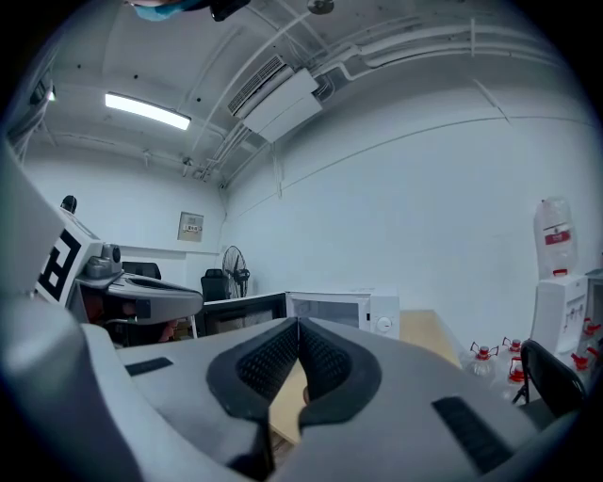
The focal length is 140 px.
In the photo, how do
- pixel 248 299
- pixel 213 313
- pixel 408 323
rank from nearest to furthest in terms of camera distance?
pixel 213 313, pixel 248 299, pixel 408 323

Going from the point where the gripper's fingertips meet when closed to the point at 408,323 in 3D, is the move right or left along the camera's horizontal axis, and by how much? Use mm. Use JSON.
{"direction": "right", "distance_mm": 591}

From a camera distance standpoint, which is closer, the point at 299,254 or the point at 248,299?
the point at 248,299

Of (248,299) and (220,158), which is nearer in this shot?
(248,299)

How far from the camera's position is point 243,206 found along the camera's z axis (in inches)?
91.04

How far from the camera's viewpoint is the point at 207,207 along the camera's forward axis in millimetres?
2520

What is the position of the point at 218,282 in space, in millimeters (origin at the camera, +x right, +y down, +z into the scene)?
(-1479, 665, 2297)

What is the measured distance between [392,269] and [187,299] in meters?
1.10

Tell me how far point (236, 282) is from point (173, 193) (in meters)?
2.17

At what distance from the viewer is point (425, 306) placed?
72.7 centimetres

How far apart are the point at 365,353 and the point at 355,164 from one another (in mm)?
1430

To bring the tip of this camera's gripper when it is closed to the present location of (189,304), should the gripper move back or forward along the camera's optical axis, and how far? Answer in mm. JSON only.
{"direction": "forward", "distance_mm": 23}

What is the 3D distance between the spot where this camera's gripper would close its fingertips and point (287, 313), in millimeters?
502

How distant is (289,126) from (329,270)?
1.74 meters

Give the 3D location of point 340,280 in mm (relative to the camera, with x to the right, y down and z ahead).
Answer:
(330, 288, 1150)

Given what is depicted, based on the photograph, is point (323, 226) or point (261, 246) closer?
point (323, 226)

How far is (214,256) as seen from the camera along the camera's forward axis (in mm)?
2542

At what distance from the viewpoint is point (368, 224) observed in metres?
1.05

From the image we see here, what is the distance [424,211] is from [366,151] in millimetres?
731

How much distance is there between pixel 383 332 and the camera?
32.9cm

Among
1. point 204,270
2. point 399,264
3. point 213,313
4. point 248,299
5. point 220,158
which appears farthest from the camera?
point 204,270

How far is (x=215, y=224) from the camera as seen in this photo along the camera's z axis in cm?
259.9

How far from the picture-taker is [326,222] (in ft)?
4.24

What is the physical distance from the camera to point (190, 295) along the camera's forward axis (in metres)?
0.14

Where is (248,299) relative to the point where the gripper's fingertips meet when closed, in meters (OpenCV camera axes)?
(-0.163, 0.122, 0.323)

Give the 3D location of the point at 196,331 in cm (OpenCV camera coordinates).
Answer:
(-28.8, 23.8, 30.5)

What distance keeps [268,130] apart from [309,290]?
1950 mm
